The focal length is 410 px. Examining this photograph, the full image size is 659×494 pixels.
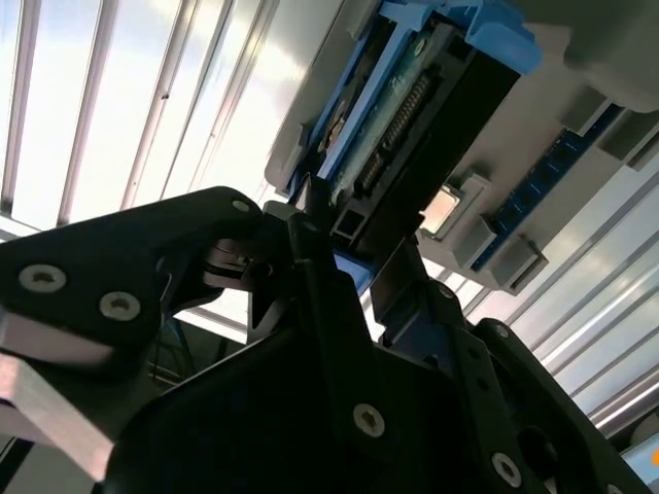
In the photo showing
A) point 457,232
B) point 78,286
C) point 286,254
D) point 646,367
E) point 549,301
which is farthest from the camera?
point 646,367

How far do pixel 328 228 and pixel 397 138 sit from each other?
33 millimetres

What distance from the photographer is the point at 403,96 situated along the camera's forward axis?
119 millimetres

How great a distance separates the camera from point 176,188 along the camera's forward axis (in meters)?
0.291

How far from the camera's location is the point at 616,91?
116 millimetres

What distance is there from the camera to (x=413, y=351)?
0.371 feet

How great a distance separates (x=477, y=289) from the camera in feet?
1.100

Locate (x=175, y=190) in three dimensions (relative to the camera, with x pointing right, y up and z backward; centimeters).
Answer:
(-10.9, 3.8, -29.2)

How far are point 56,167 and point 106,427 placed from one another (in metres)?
0.283

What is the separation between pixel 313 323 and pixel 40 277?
4.9 cm

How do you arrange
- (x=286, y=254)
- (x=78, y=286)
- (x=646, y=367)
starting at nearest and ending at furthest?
1. (x=78, y=286)
2. (x=286, y=254)
3. (x=646, y=367)

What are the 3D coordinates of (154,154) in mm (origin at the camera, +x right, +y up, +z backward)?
(-118, 61, -278)

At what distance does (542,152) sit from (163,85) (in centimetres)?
24.7

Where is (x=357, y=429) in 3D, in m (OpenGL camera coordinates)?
(0.005, -0.029, -0.064)

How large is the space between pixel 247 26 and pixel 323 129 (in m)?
0.078

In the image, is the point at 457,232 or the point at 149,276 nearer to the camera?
the point at 149,276

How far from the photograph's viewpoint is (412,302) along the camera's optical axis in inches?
4.79

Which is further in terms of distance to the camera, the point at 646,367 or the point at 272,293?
the point at 646,367

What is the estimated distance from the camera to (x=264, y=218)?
0.380ft

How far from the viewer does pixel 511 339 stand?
0.118 meters

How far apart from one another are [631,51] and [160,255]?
130 millimetres

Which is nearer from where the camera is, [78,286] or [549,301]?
[78,286]

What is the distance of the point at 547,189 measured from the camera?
0.252 meters
